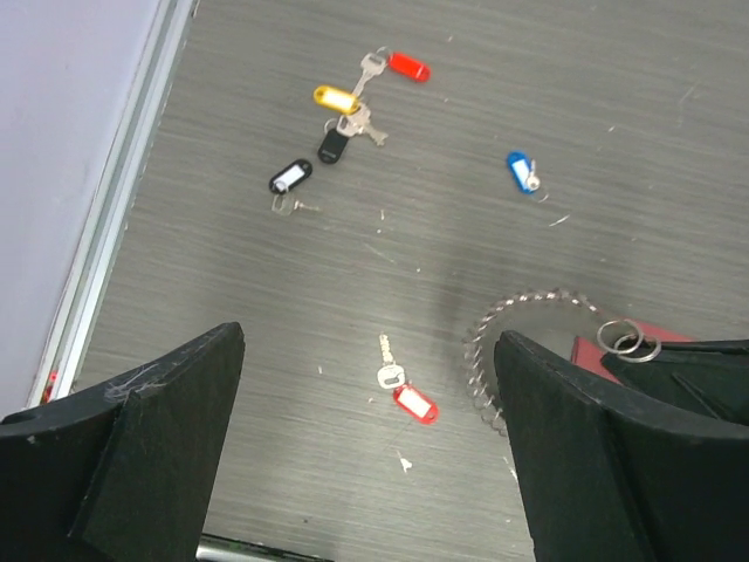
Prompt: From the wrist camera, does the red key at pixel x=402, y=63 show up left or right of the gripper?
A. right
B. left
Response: A. right

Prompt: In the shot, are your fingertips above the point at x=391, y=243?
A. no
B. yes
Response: A. no

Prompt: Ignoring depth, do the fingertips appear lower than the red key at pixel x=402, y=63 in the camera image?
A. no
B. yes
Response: B. yes

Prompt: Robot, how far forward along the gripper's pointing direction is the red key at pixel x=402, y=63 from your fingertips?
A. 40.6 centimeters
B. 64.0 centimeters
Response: A. 40.6 centimeters

